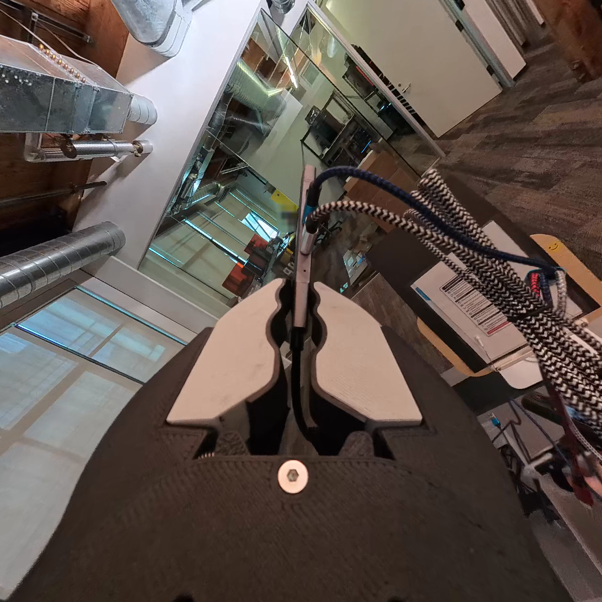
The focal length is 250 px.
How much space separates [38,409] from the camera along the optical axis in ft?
6.89

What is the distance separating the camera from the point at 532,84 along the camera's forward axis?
2741mm

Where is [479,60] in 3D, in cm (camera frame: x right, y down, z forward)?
(215.7, -290.6, 304.6)

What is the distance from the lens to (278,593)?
3.7 cm

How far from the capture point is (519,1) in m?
3.04

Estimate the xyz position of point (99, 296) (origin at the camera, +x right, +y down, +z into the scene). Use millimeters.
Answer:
(-2388, -54, 2998)

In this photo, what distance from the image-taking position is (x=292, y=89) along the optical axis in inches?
182.93

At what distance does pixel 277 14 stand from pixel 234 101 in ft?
6.09

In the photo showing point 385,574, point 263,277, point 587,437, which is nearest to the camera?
point 385,574

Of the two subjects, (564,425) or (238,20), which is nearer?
(564,425)

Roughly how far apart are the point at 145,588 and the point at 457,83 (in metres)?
4.87

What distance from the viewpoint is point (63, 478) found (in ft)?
6.36

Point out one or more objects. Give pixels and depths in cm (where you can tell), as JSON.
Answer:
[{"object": "thin silver hub", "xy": [303, 270], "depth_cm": 12.5}, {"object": "blue braided cable", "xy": [358, 176]}, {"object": "printed sheet", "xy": [469, 303], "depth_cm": 62.0}, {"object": "black-and-white braided cable", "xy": [358, 210]}]

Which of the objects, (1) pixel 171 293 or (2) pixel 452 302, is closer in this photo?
(2) pixel 452 302

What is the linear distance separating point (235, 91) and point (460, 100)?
10.282 ft

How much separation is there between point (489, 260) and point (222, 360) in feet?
0.40

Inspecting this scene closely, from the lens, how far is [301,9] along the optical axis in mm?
2787

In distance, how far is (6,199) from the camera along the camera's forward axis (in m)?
1.76
